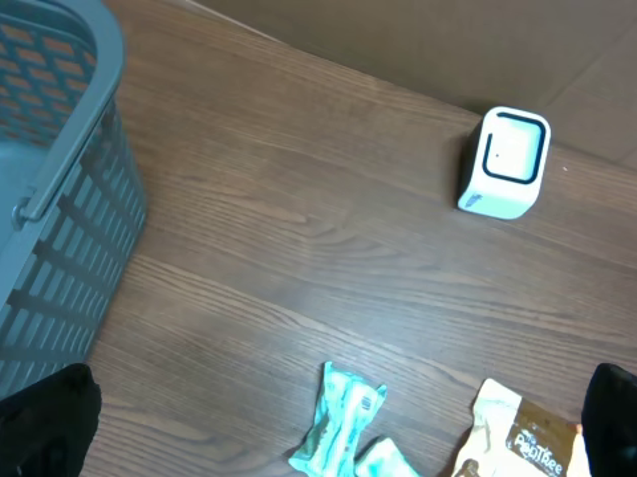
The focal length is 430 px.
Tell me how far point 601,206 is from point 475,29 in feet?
1.036

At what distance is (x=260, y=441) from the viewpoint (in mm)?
479

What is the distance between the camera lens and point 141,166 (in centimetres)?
56.9

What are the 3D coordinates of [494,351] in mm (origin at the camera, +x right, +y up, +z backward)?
(220, -142, -539)

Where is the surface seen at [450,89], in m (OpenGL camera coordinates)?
(0.195, 0.221, -0.639)

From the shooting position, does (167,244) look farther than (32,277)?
Yes

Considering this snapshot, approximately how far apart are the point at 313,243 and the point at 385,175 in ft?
0.468

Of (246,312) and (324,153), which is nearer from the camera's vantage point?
(246,312)

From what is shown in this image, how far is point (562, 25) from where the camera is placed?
49.3 cm

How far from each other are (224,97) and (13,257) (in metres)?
0.422

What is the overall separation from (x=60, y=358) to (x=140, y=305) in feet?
0.436

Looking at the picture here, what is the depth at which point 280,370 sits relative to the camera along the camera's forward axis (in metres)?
0.506

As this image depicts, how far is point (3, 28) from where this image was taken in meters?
0.350

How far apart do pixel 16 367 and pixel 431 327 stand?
1.410 ft

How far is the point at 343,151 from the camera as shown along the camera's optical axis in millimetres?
607

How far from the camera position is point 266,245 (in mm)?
552

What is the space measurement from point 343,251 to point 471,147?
0.230m

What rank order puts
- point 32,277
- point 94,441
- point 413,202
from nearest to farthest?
1. point 32,277
2. point 94,441
3. point 413,202

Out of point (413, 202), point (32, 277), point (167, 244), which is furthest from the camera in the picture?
point (413, 202)

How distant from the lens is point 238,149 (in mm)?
592

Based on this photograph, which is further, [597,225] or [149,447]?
[597,225]

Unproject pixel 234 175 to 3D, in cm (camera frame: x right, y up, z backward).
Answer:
(-11.3, 8.4, -57.8)

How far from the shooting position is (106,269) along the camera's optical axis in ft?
1.415
